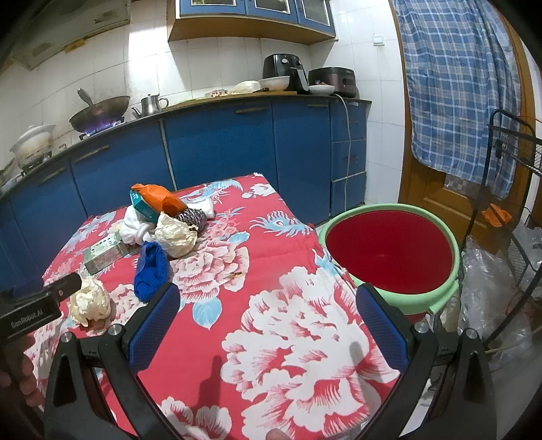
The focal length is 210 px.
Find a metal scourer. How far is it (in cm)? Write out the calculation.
Position in the image: (191, 217)
Edges: (183, 211), (205, 225)
Size in the image = √((205 - 183)² + (225 - 211)²) = 26 px
Actual size ≈ 4.0 cm
Depth = focal length × actual size / size in the image = 210 × 4.0 / 26 = 32.3 cm
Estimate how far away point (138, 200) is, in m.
0.257
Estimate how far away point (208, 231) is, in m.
0.321
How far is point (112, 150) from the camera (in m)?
0.539
